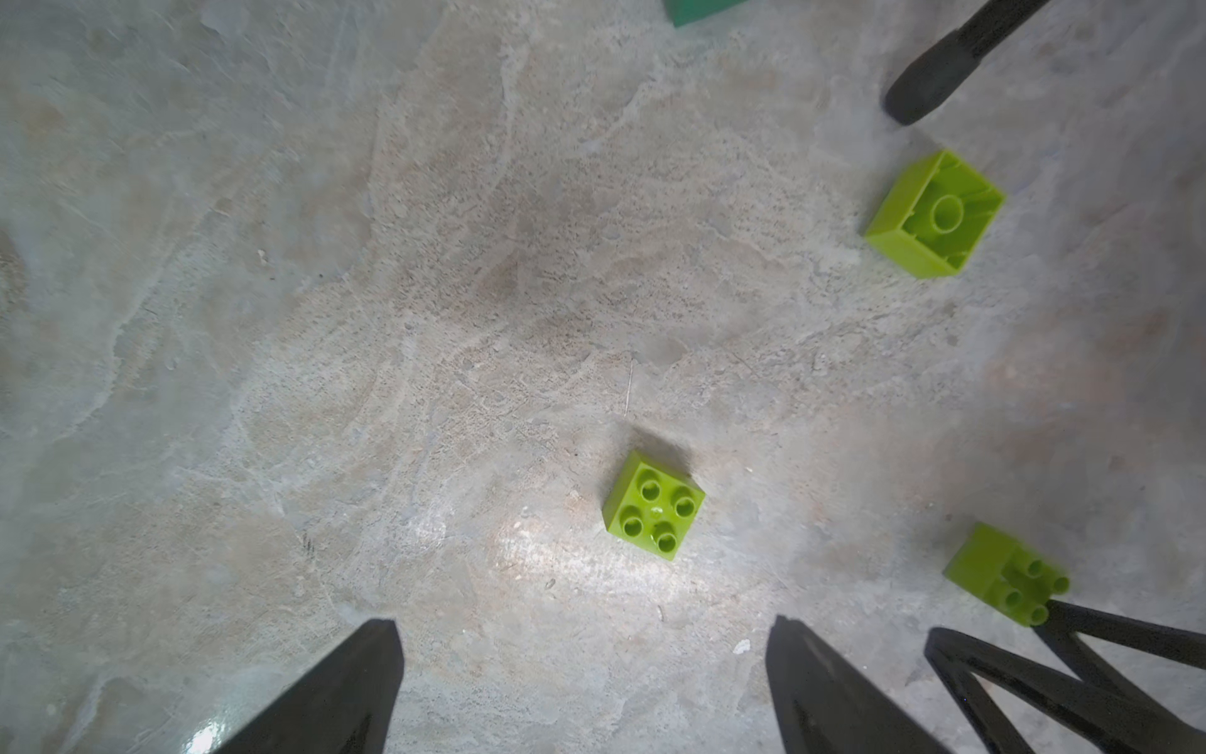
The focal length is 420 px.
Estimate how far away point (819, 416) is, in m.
0.186
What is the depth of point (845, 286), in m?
0.177
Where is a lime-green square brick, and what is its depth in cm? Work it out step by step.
Location: (651, 509)
Edges: (632, 542), (670, 470)
Apparent span = √((670 − 632)² + (542 − 470)²) = 81 px
True span ≈ 3.1 cm
Distance from the camera = focal length × true span ÷ apparent span = 420 × 3.1 ÷ 81 = 16.1 cm
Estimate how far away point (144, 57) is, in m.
0.146
